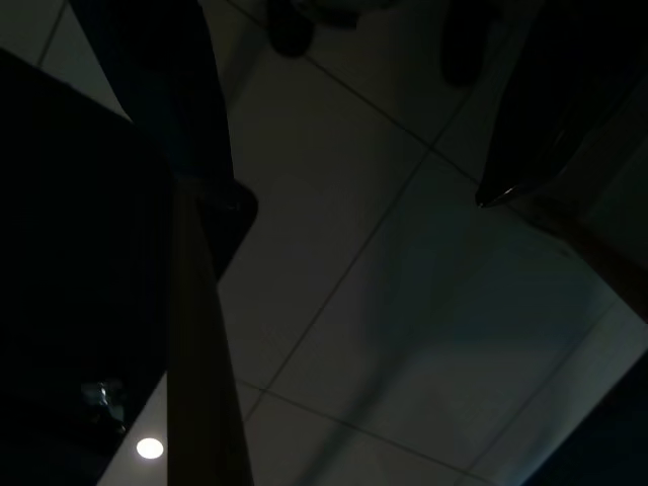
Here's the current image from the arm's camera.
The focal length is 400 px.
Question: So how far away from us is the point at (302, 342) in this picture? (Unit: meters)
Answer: 0.826

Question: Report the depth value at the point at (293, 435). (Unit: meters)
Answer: 0.902

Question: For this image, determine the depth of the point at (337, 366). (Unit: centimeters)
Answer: 85.4

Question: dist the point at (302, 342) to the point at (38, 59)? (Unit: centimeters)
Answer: 64.9

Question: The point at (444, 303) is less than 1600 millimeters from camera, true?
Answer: yep

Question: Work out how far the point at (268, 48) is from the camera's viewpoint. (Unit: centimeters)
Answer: 60.6

